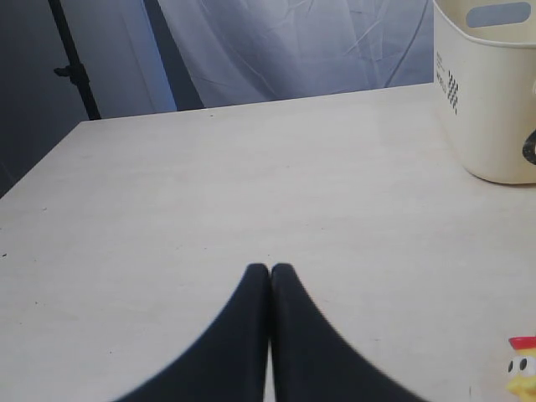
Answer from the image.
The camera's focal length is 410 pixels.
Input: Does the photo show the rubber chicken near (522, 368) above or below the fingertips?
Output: Below.
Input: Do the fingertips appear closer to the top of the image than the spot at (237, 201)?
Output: Nope.
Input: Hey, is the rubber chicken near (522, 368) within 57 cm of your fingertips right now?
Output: Yep.
